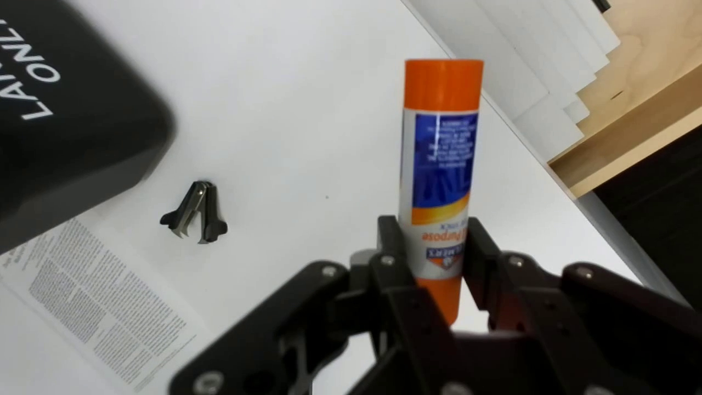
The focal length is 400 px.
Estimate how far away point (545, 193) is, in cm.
29.0
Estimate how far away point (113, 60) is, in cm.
32.5
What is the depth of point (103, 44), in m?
0.33
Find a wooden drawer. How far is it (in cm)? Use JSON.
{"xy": [636, 137], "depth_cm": 33.8}
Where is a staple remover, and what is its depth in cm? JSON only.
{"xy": [210, 215], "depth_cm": 37.0}
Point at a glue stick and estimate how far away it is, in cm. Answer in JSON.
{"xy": [443, 159], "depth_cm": 13.7}
